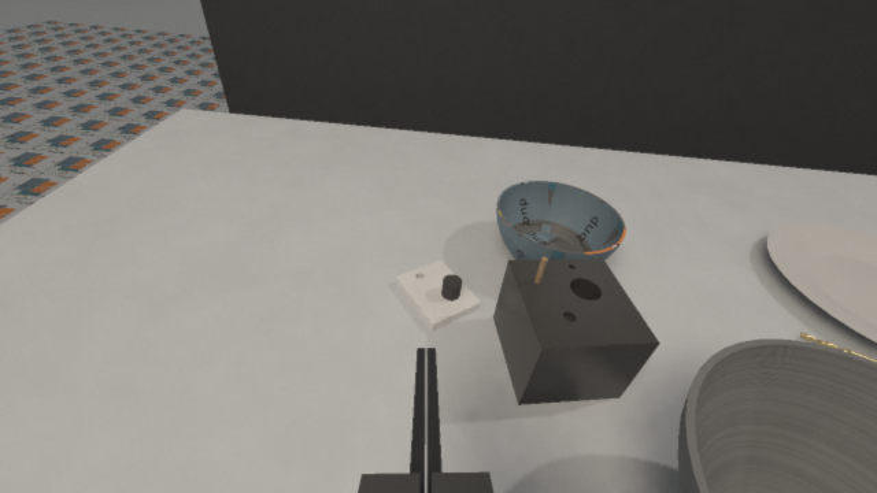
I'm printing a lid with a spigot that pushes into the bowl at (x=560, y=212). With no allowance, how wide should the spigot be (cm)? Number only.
11.7
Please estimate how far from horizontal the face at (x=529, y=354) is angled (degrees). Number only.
90
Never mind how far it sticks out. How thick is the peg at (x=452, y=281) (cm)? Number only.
1.7
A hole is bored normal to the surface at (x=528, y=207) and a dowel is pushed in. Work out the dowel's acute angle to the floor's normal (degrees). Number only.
63
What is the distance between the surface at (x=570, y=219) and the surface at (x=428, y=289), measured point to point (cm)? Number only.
18.7
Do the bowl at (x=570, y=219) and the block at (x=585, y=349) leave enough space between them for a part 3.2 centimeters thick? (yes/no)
no
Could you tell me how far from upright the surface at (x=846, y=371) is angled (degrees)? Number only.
13
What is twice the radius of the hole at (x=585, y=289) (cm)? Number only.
2.2
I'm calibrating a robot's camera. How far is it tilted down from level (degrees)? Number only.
39
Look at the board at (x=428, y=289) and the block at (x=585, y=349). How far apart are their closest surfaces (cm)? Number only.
1.4
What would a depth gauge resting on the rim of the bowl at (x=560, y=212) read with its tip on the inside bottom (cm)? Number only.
5.0
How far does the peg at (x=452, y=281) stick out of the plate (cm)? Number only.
1.6
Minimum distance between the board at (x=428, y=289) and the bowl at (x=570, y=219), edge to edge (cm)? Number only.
5.7
